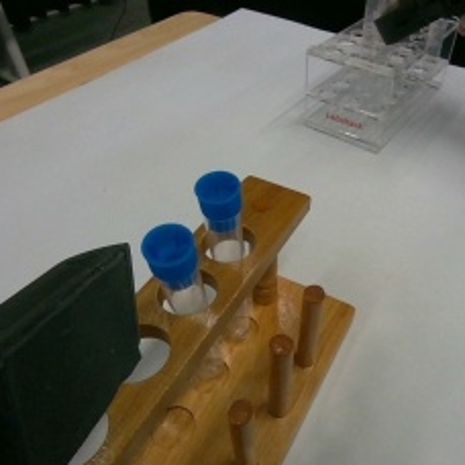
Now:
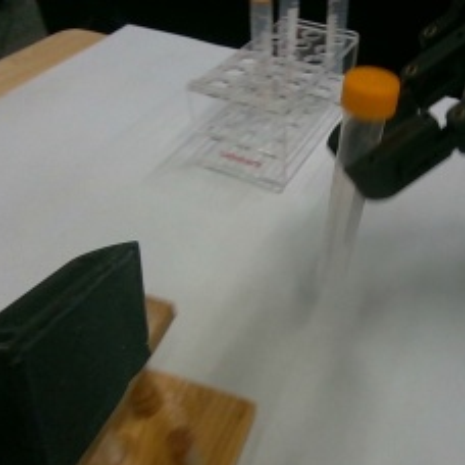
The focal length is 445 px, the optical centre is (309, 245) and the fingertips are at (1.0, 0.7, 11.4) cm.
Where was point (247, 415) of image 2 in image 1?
[348, 315]
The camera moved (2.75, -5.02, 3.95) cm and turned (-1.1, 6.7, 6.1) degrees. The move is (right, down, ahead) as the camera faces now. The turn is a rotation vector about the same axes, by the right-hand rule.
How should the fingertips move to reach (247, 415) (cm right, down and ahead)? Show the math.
In image 1: (348, 315)
Lens distortion: small
With the camera's turn undone = (348, 315) rotated by (1.1, -6.7, -6.1) degrees = (303, 304)
Shift in y = 304 - 415 = -111 px
Pixels from centre = 304 - 245 = 59 px
Depth = (focal length × move down - pixels from centre × move ahead) / shift = (445 × (-5.02) - 59 × 3.95) / (-111) = (-2233.9 - 233.05) / (-111) = -2466.95 / (-111) = 22.2 cm
Right of the camera = (x - centre x) × depth / focal length = (247 - 309) × 22.2 / 445 = -3.1 cm
Down from the camera = (y - centre y) × depth / focal length = (415 - 245) × 22.2 / 445 = 8.5 cm
From the fingertips = (right, down, depth) - fingertips = (-3.1, 8.5, 22.2) - (1.0, 0.7, 11.4) = (-4.1, 7.8, 10.8) cm
Between the fingers? no
